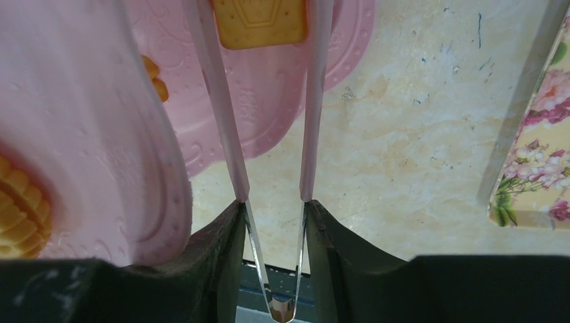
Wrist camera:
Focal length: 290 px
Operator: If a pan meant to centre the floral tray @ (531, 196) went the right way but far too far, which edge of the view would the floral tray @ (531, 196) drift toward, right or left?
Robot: left
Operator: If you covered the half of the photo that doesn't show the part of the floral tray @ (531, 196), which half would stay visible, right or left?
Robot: right
